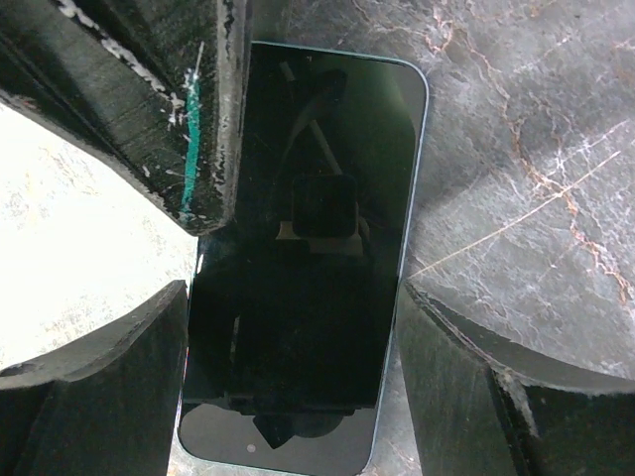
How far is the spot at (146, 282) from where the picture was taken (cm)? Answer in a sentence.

From where the picture was taken, the spot at (146, 282) is about 18.0 centimetres away.

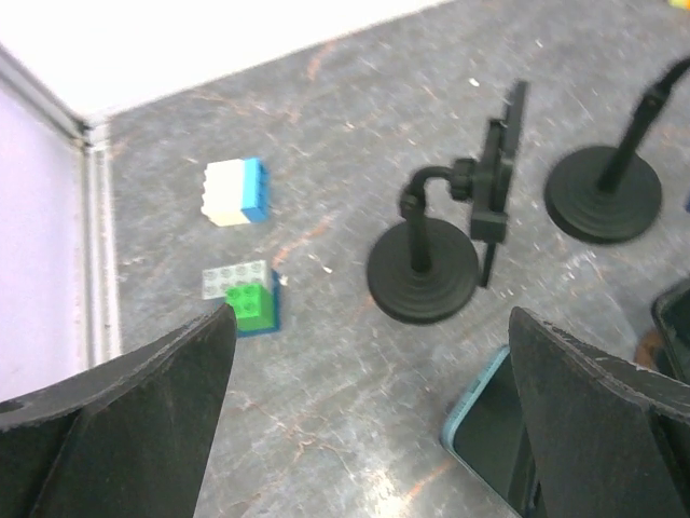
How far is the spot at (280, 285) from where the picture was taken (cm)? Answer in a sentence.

From where the picture was taken, the spot at (280, 285) is about 49.4 centimetres away.

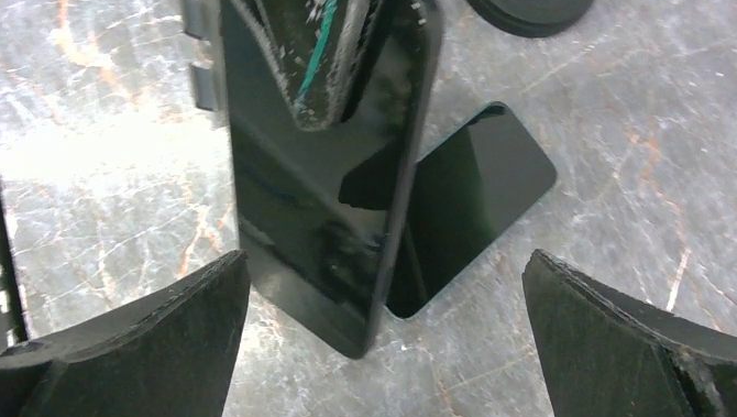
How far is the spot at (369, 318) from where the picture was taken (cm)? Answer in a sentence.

From where the picture was taken, the spot at (369, 318) is about 17.0 centimetres away.

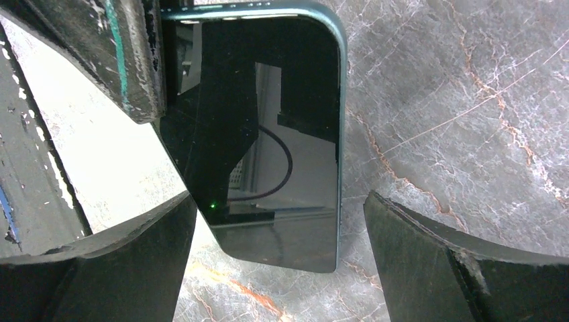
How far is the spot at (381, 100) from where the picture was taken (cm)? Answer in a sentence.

From where the picture was taken, the spot at (381, 100) is about 16.0 centimetres away.

